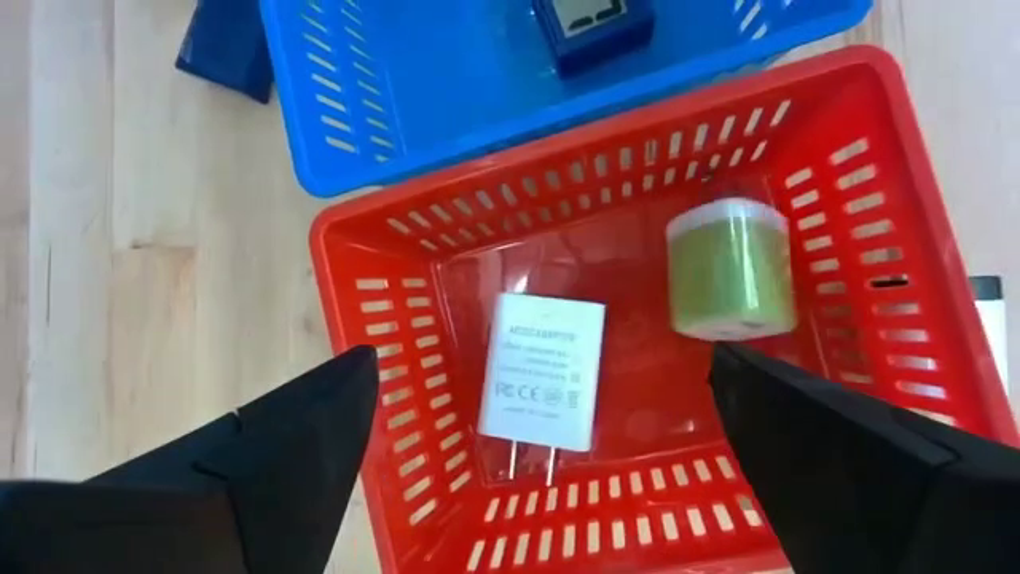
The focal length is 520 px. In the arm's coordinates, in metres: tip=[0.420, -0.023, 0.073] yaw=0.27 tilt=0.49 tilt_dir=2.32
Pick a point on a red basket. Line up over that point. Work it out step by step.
Red basket: pixel (893, 287)
Where the gripper would land: (584, 358)
Error right in the image ≈ 0.081 m
Error up in the image ≈ 0.020 m
Image right, in the arm's axes = (cos(yaw), sin(yaw)) = (cos(0.27), sin(0.27)) = (0.964, 0.267)
Image up, in the arm's axes = (-sin(yaw), cos(yaw)) = (-0.267, 0.964)
Move = error right · image right + error up · image up = 0.081 · (0.964, 0.267) + 0.020 · (-0.267, 0.964) = (0.073, 0.041) m
Target = tip + move = (0.420, -0.023) + (0.073, 0.041) = (0.493, 0.018) m
Length of the move = √(0.073² + 0.041²) = 0.084 m
Already lined up (within 0.02 m)? 0.084 ≥ 0.02, so no
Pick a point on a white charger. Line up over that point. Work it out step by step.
White charger: pixel (542, 372)
Where the gripper would land: (584, 358)
Error right in the image ≈ -0.014 m
Error up in the image ≈ -0.005 m
Image right, in the arm's axes = (cos(yaw), sin(yaw)) = (cos(0.27), sin(0.27)) = (0.964, 0.267)
Image up, in the arm's axes = (-sin(yaw), cos(yaw)) = (-0.267, 0.964)
Move = error right · image right + error up · image up = -0.014 · (0.964, 0.267) + (-0.005) · (-0.267, 0.964) = (-0.012, -0.009) m
Target = tip + move = (0.420, -0.023) + (-0.012, -0.009) = (0.408, -0.032) m
Length of the move = √((-0.012)² + (-0.009)²) = 0.015 m
Already lined up (within 0.02 m)? 0.015 < 0.02, so yes
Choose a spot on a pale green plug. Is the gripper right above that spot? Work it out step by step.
Pale green plug: pixel (732, 270)
Where the gripper would land: (584, 358)
Error right in the image ≈ 0.043 m
Error up in the image ≈ 0.027 m
Image right, in the arm's axes = (cos(yaw), sin(yaw)) = (cos(0.27), sin(0.27)) = (0.964, 0.267)
Image up, in the arm's axes = (-sin(yaw), cos(yaw)) = (-0.267, 0.964)
Move = error right · image right + error up · image up = 0.043 · (0.964, 0.267) + 0.027 · (-0.267, 0.964) = (0.034, 0.038) m
Target = tip + move = (0.420, -0.023) + (0.034, 0.038) = (0.454, 0.015) m
Length of the move = √(0.034² + 0.038²) = 0.051 m
Lined up (within 0.02 m)? 0.051 ≥ 0.02, so no
